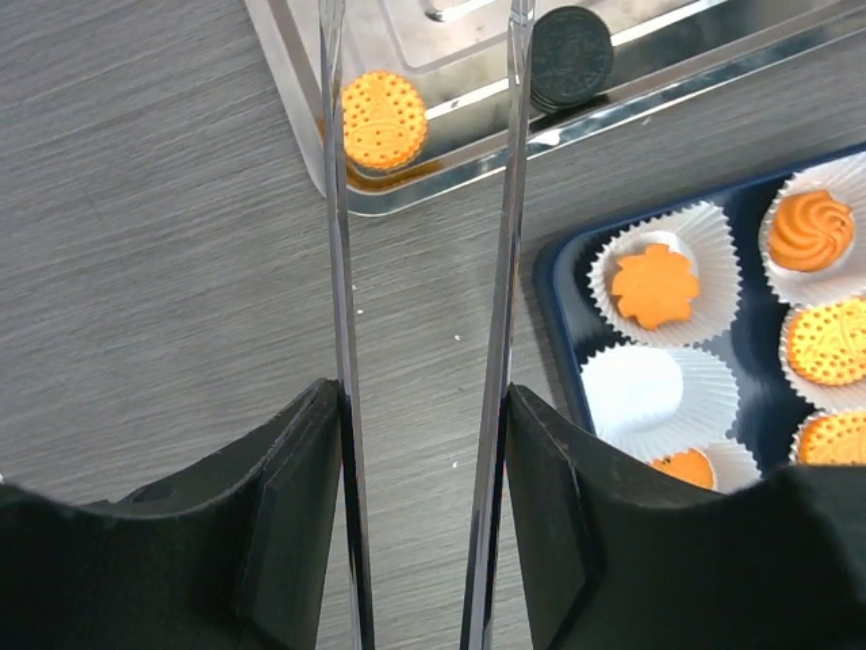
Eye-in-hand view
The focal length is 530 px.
Measured against the dotted orange cookie at 383,107 and the round orange cookie at 826,335, the gripper tips sit closer to the dotted orange cookie.
Along where the gripper points, the separation between its tips and the smooth orange cookie at 654,285 is 10.6 cm.
The arm's lateral step to align the jaws with the smooth orange cookie at 654,285 is 11.6 cm right.
